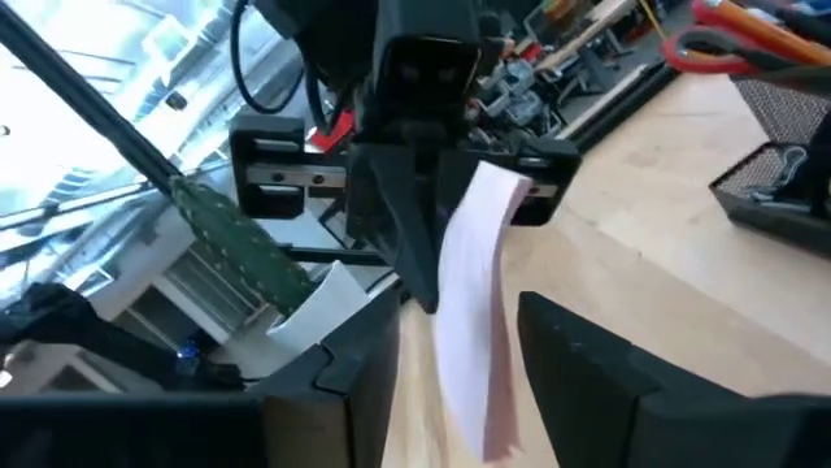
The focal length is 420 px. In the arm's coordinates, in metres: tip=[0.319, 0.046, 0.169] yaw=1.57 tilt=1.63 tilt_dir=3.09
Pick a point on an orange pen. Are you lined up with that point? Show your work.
Orange pen: pixel (771, 40)
Where the gripper would land if it went straight down: (488, 339)
Error right in the picture ≈ 0.222 m
Error up in the picture ≈ 0.188 m
Picture right, in the arm's axes = (cos(yaw), sin(yaw)) = (cos(1.57), sin(1.57)) = (0.001, 1.000)
Picture up, in the arm's axes = (-sin(yaw), cos(yaw)) = (-1.000, 0.001)
Move = error right × picture right + error up × picture up = 0.222 × (0.001, 1.000) + 0.188 × (-1.000, 0.001) = (-0.188, 0.222) m
New position = tip + move = (0.319, 0.046) + (-0.188, 0.222) = (0.131, 0.268) m
Distance to move = √((-0.188)² + 0.222²) = 0.291 m
Lined up (within 0.02 m)? 0.291 ≥ 0.02, so no
